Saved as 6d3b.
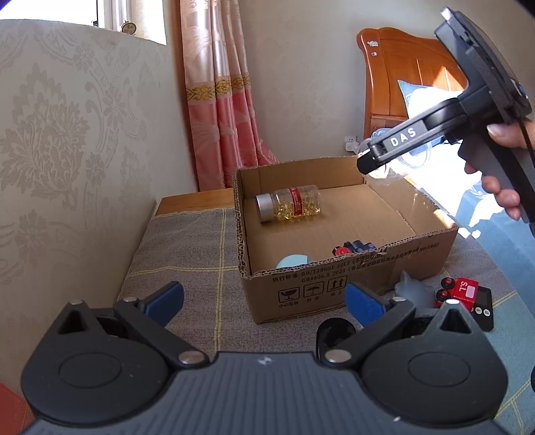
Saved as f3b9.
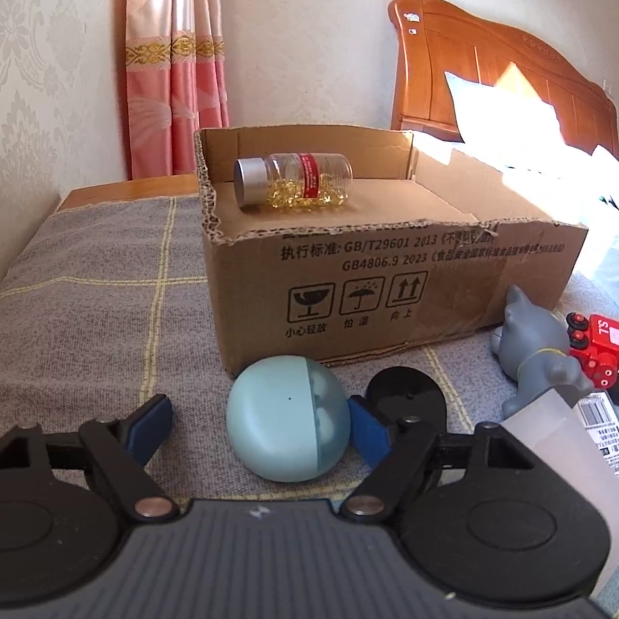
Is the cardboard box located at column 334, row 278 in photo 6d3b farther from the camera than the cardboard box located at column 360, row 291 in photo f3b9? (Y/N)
Y.

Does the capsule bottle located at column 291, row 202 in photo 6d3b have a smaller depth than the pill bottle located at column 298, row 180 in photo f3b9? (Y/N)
N.

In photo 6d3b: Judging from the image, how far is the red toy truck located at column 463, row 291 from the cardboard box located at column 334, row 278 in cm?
16.2

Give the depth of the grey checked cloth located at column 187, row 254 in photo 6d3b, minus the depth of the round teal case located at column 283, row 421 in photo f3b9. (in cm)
21.1

